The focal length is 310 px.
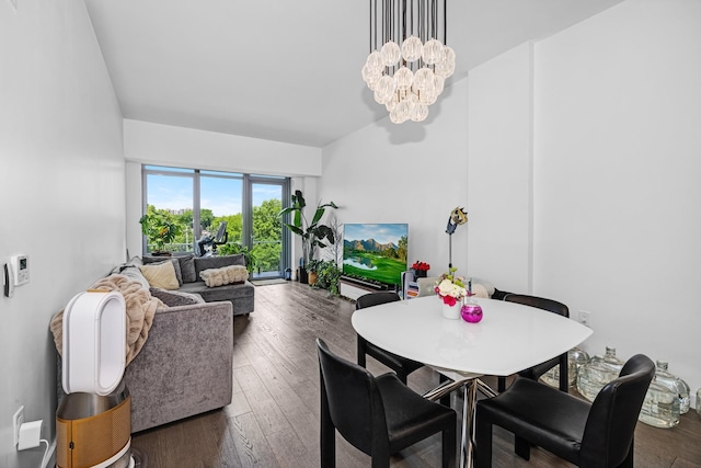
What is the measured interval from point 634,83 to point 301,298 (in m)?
4.88

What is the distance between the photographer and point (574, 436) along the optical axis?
1184 millimetres

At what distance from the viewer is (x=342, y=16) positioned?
2.60 metres

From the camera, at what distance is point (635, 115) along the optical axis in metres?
2.39

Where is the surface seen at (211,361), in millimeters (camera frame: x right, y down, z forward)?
(-932, 855, 2104)

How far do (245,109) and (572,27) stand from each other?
394 cm

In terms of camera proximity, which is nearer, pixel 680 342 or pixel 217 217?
pixel 680 342

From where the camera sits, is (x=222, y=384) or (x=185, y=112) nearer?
(x=222, y=384)

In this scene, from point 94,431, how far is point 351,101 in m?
4.19

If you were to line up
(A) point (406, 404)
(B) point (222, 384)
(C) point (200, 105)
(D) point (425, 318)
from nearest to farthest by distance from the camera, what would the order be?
(A) point (406, 404) → (D) point (425, 318) → (B) point (222, 384) → (C) point (200, 105)

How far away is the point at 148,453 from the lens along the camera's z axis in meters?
1.78

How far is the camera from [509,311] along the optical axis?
1.92 metres

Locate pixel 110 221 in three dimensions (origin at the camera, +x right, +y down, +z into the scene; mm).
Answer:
(-2850, -143, 3705)

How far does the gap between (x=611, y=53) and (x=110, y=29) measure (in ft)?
13.9

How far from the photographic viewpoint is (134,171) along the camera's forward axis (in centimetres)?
555

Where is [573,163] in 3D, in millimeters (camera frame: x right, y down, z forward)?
(1972, -620, 2766)

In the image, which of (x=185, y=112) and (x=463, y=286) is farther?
(x=185, y=112)

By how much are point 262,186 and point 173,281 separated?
11.5ft

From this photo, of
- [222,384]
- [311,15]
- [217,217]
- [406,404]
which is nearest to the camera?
[406,404]

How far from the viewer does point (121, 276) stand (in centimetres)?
250

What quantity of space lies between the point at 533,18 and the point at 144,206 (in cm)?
656

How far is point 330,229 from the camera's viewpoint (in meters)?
6.25

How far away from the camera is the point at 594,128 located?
2625 mm
